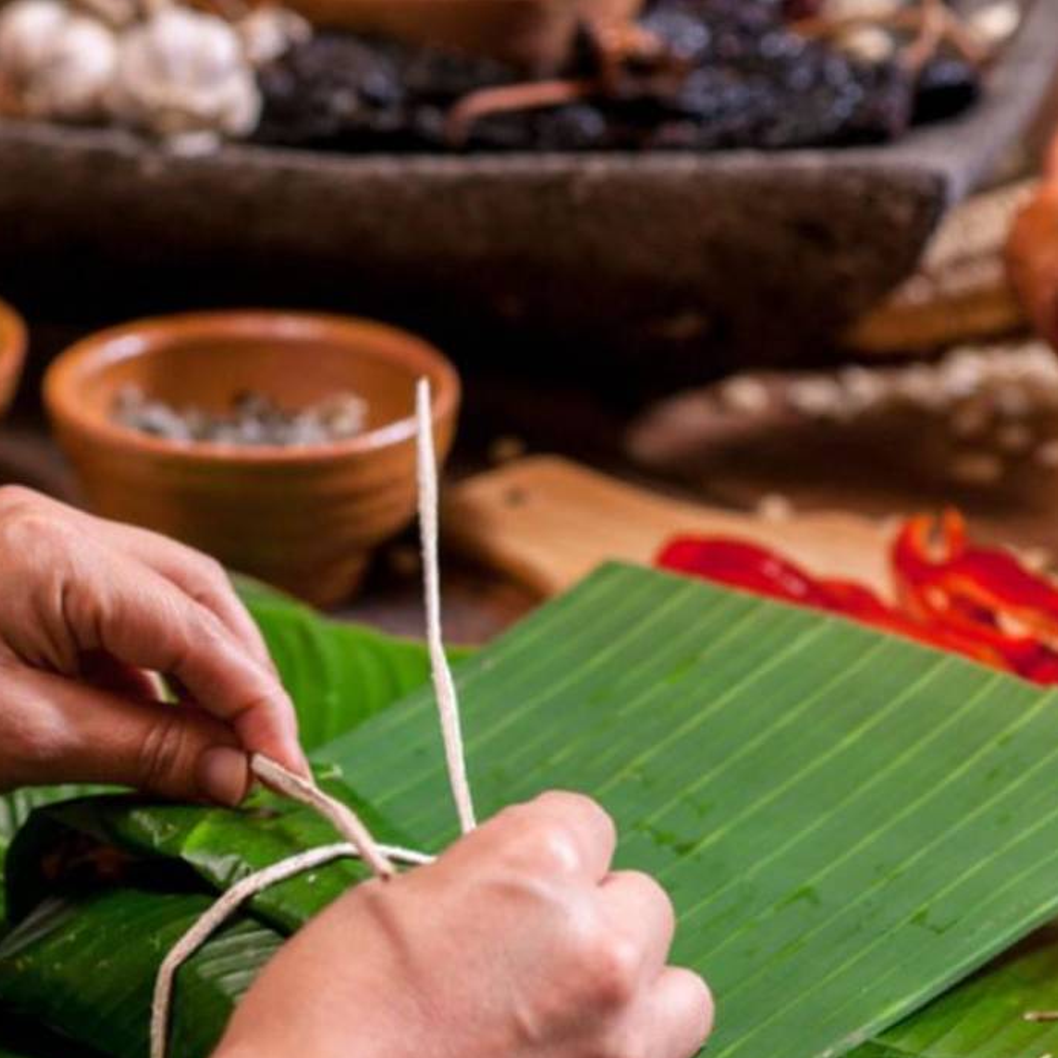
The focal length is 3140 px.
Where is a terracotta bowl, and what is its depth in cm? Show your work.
Pixel: (256, 485)
Edge pixels: (48, 404), (441, 453)
Span in the image = sqrt((441 - 48)^2 + (453 - 404)^2) = 396 px
Real span ≈ 14.7 cm
Depth = focal length * real span / span in the image = 3140 * 14.7 / 396 = 116.6 cm
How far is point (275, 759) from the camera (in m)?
0.875
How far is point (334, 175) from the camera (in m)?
1.231
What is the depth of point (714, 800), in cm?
94.5
